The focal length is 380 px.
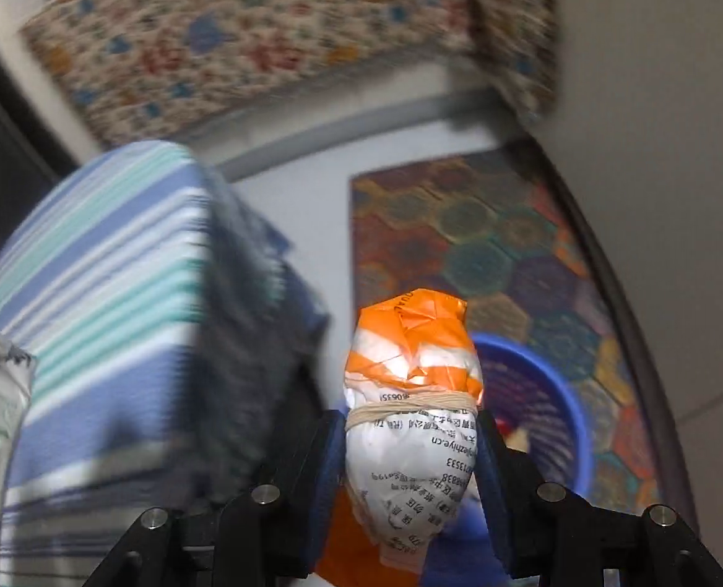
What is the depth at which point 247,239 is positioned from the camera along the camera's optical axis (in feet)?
1.385

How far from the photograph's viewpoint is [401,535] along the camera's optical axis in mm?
85

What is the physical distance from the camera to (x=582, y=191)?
55.3cm

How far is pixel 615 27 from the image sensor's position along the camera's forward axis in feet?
0.954

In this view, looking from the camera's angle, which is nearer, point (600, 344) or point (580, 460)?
point (580, 460)

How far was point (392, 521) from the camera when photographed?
0.084 metres

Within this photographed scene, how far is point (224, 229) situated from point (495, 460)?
0.963ft

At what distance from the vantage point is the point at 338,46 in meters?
0.722

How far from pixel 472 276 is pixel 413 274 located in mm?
113

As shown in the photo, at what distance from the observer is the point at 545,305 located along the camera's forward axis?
0.612 meters

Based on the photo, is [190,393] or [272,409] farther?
[272,409]

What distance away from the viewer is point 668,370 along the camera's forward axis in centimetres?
37.7

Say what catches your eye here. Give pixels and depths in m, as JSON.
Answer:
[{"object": "blue basket", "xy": [537, 403], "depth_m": 0.373}, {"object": "hexagon-patterned rug", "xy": [488, 248], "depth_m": 0.708}]

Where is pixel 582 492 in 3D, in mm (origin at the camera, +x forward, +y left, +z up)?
(254, -187, -170)

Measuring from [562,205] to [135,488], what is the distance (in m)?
0.835

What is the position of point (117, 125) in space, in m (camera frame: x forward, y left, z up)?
(0.772, 0.644, 0.443)

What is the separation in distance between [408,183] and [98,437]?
31.92 inches

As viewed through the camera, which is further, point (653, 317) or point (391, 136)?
point (391, 136)
